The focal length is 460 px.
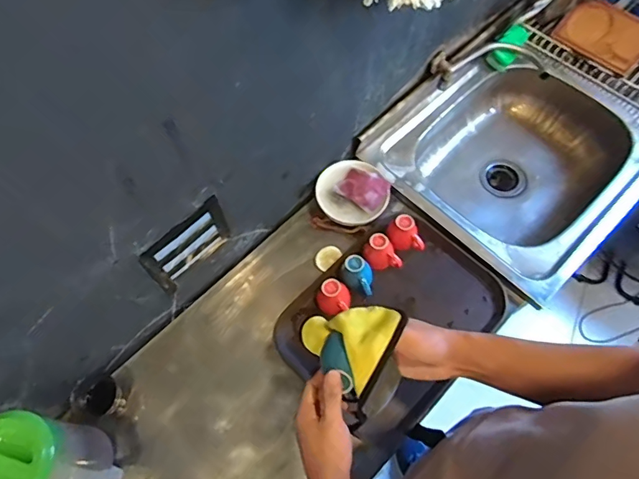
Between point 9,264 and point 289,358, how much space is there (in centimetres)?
49.5

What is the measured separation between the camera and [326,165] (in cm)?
94.1

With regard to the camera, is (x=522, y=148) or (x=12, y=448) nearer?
(x=12, y=448)

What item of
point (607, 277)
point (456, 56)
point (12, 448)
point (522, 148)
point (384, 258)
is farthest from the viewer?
point (607, 277)

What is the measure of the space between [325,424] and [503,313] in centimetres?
50.7

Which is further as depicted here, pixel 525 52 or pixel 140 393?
pixel 525 52

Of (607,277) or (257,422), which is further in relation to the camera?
(607,277)

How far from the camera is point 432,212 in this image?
0.961 m

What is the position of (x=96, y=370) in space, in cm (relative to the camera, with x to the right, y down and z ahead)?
(-37.7, 22.2, 77.3)

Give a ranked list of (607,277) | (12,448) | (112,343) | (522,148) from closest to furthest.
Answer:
(12,448), (112,343), (522,148), (607,277)

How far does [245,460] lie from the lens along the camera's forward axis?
0.812 m

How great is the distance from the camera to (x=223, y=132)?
0.649 meters

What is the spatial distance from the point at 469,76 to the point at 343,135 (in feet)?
1.412

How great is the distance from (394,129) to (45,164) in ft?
2.419

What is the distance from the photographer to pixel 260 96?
2.158 ft

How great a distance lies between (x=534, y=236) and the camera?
107.0 centimetres

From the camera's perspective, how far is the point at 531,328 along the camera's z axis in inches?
65.61

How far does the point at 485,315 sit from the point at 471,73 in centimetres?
59.5

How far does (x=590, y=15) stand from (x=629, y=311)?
104.6 centimetres

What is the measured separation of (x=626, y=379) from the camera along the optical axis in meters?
0.483

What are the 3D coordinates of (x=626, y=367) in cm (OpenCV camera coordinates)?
(31.6, 13.2, 48.4)

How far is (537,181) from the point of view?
113.7 cm

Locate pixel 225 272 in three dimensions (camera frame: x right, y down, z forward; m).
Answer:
(-0.188, 0.065, 0.920)
